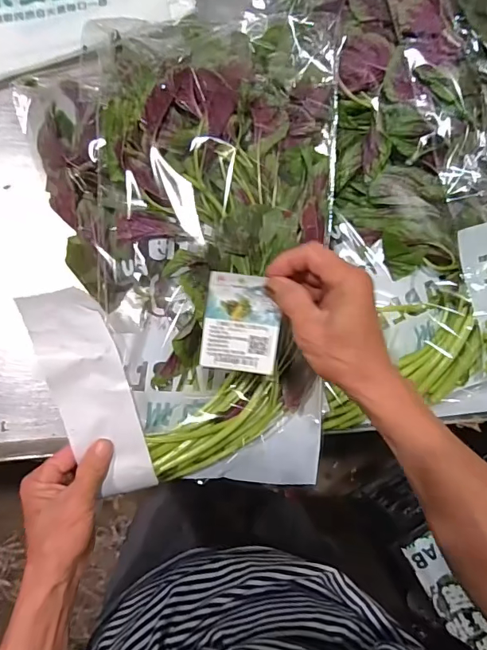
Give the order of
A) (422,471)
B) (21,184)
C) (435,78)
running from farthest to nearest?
1. (21,184)
2. (435,78)
3. (422,471)

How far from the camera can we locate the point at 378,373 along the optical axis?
0.311 metres

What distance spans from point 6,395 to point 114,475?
165 millimetres

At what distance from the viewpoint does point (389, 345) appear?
1.481 feet

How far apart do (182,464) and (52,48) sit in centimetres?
46.8

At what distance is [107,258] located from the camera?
1.506ft

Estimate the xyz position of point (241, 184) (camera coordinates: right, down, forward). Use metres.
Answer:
(-0.002, -0.130, 0.414)

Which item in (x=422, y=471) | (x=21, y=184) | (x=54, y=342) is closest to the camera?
(x=422, y=471)

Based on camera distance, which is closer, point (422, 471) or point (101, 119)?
point (422, 471)

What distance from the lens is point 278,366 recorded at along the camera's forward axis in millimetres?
433

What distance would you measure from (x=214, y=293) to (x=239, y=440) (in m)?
0.168

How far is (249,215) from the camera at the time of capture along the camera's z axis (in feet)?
1.372

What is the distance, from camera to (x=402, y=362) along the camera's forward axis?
45.0cm

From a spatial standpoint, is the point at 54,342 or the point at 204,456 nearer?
the point at 54,342

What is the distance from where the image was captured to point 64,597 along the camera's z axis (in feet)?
1.147

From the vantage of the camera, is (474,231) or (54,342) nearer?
(54,342)

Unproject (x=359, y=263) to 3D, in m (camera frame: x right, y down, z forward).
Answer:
(0.124, -0.066, 0.478)

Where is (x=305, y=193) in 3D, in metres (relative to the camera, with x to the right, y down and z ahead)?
(0.059, -0.126, 0.427)

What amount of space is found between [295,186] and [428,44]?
0.179m

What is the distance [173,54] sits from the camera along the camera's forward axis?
1.401 feet

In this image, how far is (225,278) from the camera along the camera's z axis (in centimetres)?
34.9

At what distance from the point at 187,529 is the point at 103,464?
18.1 centimetres

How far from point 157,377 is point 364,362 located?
204 millimetres
